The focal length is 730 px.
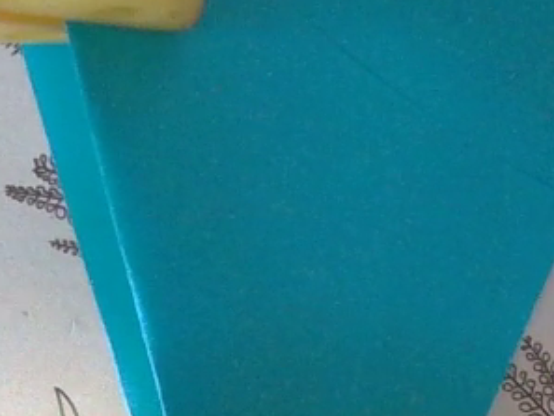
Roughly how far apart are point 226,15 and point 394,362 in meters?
0.050

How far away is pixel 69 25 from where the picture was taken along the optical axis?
7.4 cm

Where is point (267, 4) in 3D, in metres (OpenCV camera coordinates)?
(-0.001, -0.024, 0.088)

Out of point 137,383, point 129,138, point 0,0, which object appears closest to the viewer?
point 0,0

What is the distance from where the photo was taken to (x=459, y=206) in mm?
102

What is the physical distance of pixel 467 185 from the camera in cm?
10.2

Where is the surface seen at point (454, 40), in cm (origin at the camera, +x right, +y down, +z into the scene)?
(2.4, -2.3, 10.0)

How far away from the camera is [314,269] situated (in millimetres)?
93

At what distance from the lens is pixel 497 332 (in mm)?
106

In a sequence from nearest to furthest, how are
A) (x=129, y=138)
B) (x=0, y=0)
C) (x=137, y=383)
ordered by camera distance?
(x=0, y=0)
(x=129, y=138)
(x=137, y=383)

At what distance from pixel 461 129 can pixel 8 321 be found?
70 mm

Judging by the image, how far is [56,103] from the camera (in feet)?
0.351

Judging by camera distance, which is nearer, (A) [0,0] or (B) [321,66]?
(A) [0,0]

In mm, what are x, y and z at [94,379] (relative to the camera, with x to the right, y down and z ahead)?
(-26, 25, 103)

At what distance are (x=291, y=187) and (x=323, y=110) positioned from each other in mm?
10

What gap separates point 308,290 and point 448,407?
0.029 meters

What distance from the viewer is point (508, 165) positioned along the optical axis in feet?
0.344

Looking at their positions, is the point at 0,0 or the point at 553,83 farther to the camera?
the point at 553,83

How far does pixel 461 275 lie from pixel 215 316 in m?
0.037

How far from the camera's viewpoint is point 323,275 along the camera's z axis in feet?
0.307

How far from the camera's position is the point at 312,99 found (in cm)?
9.1
